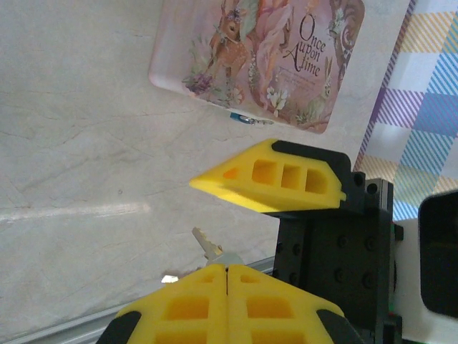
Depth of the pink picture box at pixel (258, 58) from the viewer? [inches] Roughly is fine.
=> 11 inches
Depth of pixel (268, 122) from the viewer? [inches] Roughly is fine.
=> 13 inches
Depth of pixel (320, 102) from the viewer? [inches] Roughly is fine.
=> 15 inches
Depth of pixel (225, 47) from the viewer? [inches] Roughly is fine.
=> 10 inches
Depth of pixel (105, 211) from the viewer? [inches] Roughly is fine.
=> 13 inches
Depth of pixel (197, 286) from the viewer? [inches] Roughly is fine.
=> 3 inches
